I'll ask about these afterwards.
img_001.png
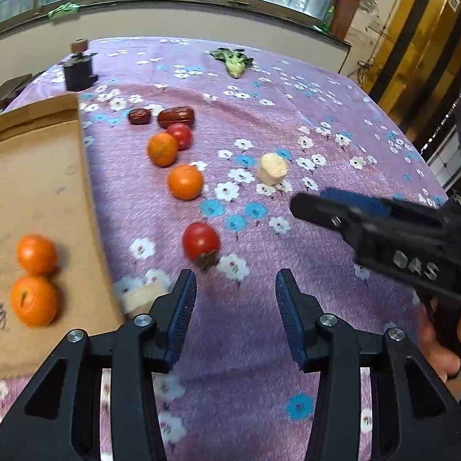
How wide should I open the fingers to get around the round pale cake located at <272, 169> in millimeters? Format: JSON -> {"answer_mm": 31}
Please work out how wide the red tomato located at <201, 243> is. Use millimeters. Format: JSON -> {"answer_mm": 27}
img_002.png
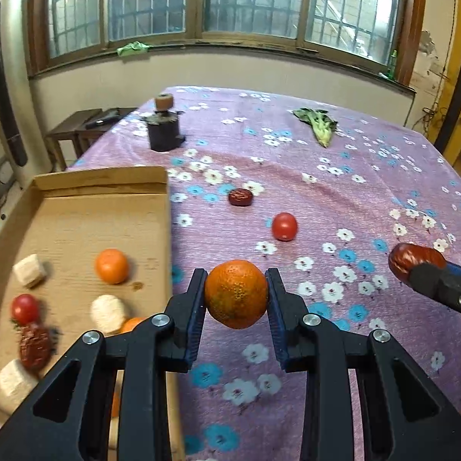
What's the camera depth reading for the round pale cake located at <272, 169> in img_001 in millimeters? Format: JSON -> {"answer_mm": 236}
